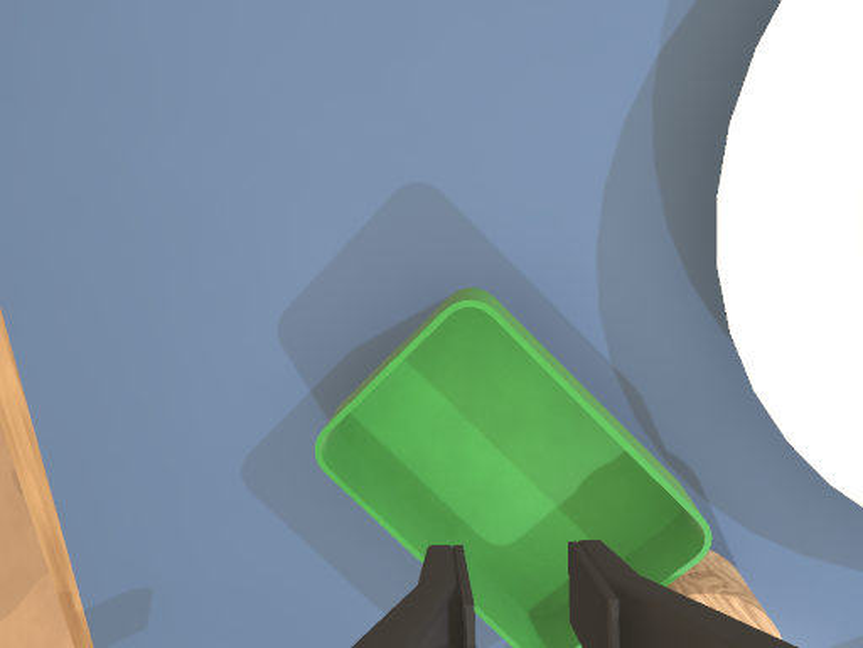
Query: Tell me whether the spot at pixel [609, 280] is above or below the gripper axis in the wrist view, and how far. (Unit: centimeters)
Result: up: 7.0
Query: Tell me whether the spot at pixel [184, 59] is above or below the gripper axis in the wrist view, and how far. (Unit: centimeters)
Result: up: 15.2
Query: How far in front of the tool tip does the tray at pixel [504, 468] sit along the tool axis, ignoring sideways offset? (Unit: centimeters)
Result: 11.7
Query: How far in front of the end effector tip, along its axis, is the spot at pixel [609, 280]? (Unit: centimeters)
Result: 9.9
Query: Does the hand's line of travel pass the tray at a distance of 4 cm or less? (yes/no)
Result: yes
